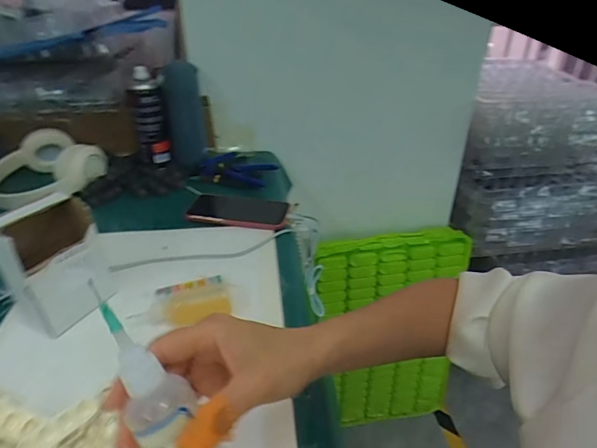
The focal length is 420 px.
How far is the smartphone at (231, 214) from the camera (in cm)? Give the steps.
Opposite edges: (189, 207), (286, 217)
Physical size parallel to the image plane ≈ 15.8 cm
Size in pixels = √((286 − 189)² + (217 − 207)²) = 98 px
Depth = focal length × physical size ÷ size in pixels = 420 × 15.8 ÷ 98 = 67.7 cm
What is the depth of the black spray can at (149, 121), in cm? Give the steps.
Opposite edges: (143, 65), (153, 164)
Physical size parallel to the image plane ≈ 18.5 cm
Size in pixels = √((153 − 143)² + (164 − 65)²) = 100 px
Depth = focal length × physical size ÷ size in pixels = 420 × 18.5 ÷ 100 = 77.7 cm
